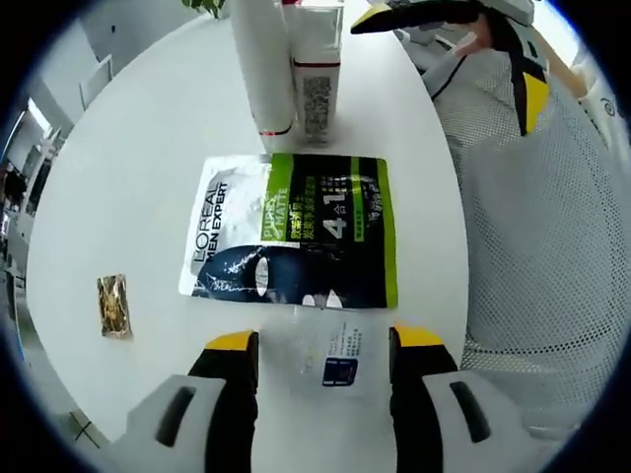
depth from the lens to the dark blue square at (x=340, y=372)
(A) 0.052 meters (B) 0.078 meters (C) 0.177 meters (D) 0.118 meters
D
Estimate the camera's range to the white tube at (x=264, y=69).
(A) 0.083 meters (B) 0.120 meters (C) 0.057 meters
A
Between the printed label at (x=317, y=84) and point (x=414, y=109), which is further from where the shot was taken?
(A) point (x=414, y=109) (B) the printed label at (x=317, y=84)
A
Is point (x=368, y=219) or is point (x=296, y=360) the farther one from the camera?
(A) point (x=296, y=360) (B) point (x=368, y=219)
B
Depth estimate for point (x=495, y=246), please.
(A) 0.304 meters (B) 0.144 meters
B
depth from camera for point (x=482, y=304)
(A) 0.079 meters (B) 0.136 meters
B
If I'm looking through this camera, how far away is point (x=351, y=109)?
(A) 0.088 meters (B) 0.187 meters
B
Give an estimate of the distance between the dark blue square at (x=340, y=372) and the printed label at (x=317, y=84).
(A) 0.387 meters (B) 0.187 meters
B
